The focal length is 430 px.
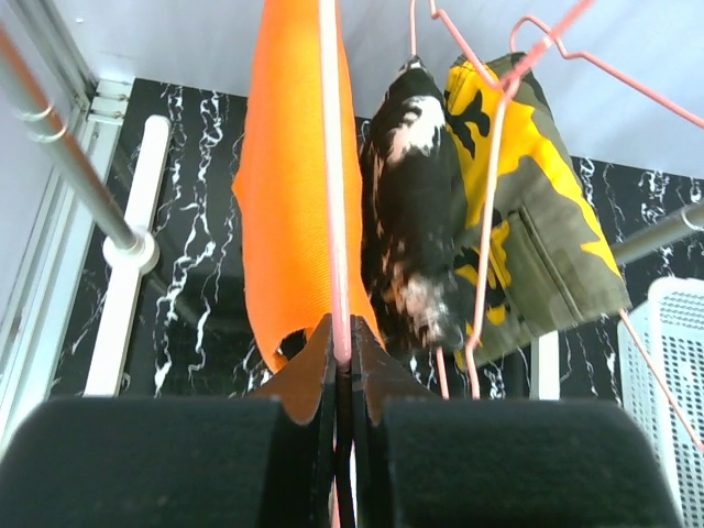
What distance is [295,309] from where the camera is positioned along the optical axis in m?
0.162

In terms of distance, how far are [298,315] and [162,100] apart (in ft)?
1.853

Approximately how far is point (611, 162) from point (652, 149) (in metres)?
0.062

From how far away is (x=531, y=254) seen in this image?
394mm

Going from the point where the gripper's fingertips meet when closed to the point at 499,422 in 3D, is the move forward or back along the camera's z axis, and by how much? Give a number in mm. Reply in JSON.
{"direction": "back", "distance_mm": 115}

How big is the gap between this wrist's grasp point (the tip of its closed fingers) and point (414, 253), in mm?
177

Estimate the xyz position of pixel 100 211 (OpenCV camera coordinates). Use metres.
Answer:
(-0.234, -0.052, 0.393)

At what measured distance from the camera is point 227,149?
0.596 metres

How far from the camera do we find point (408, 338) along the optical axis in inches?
13.00

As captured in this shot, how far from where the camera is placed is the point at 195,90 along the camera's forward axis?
2.017ft

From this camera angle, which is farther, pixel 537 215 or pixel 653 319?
pixel 653 319

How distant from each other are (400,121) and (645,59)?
1.274 feet

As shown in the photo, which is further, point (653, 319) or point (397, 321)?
point (653, 319)

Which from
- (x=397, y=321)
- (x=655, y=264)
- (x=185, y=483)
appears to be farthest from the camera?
(x=655, y=264)

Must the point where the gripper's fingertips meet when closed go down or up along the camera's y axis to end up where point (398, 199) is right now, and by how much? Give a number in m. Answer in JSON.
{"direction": "up", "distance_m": 0.073}

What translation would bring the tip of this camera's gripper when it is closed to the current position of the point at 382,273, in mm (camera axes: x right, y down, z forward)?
(25, -15, 197)

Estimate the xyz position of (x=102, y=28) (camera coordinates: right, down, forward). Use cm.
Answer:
(-31.0, -29.7, 52.5)

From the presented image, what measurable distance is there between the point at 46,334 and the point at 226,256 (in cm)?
21.7

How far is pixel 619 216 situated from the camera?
0.705 meters

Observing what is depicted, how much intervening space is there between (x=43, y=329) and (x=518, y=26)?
63.0cm

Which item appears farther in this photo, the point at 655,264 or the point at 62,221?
the point at 655,264

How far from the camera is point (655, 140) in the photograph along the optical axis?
67.6 centimetres

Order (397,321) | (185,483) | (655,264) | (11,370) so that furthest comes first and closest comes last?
(655,264) > (11,370) > (397,321) > (185,483)

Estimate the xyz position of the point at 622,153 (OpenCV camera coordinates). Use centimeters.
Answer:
(45.2, -19.3, 71.5)

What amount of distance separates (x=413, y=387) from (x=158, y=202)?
0.549 metres

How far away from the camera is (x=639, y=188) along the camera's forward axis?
0.732m

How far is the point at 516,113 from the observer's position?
1.305 ft
